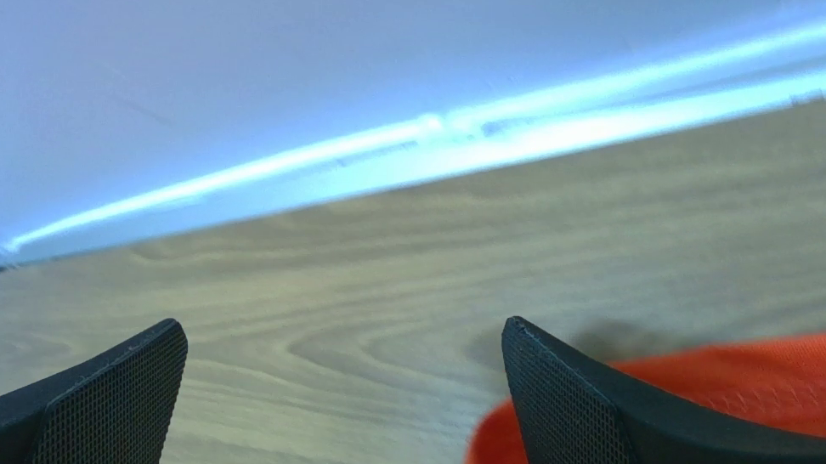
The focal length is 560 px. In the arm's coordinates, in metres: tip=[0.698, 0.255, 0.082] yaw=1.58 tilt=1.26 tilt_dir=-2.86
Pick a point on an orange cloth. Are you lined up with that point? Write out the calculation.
Orange cloth: pixel (814, 385)
Going straight down, the gripper lands at: (460, 354)
Offset right in the image ≈ 0.094 m
Offset up in the image ≈ -0.016 m
Image right, in the arm's axes = (cos(yaw), sin(yaw)) = (cos(1.58), sin(1.58)) = (-0.009, 1.000)
Image up, in the arm's axes = (-sin(yaw), cos(yaw)) = (-1.000, -0.009)
Move = offset right · image right + offset up · image up = 0.094 · (-0.009, 1.000) + (-0.016) · (-1.000, -0.009) = (0.015, 0.094) m
Goal = tip + move = (0.698, 0.255) + (0.015, 0.094) = (0.713, 0.349) m
Distance to move = √(0.015² + 0.094²) = 0.095 m
Lined up (within 0.02 m)? 0.095 ≥ 0.02, so no
